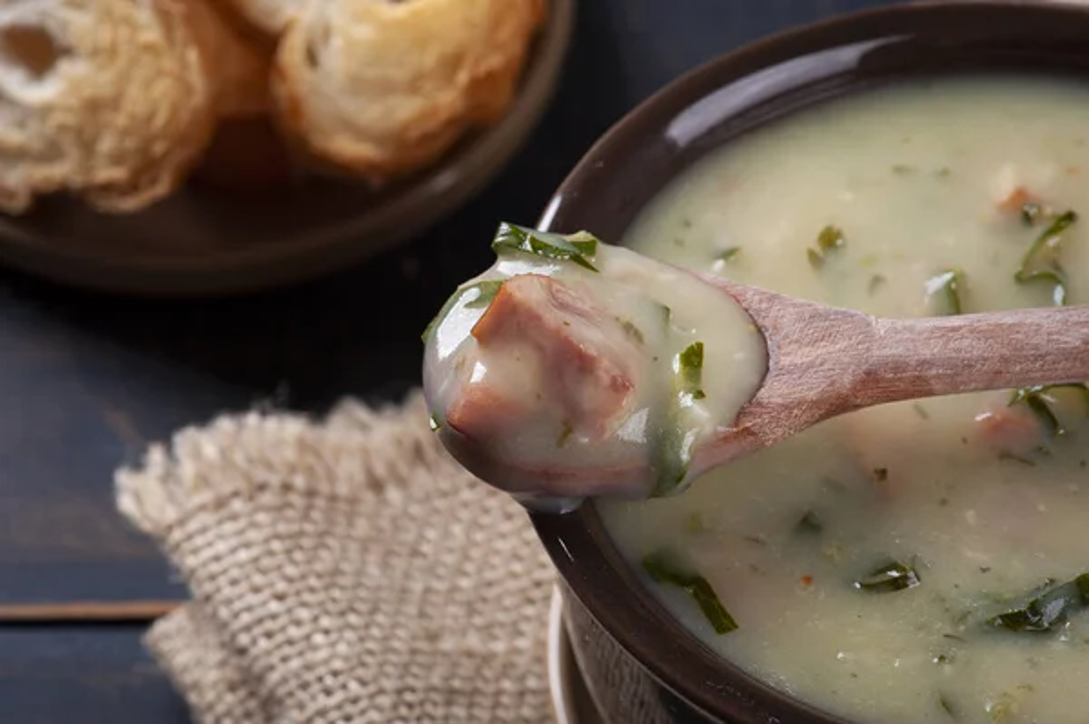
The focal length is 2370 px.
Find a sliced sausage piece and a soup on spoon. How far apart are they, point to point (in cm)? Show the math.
Sliced sausage piece: pixel (556, 358), depth ≈ 32.9 cm
Soup on spoon: pixel (585, 369), depth ≈ 32.9 cm
Difference across the image ≈ 0.4 cm
Depth difference = 32.9 - 32.9 = 0.0 cm
Total distance = √(difference across the image² + depth difference²) = √(0.4² + 0.0²) = 0.4 cm
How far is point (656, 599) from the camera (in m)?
0.35
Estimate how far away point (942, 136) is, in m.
0.41
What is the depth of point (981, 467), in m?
0.37
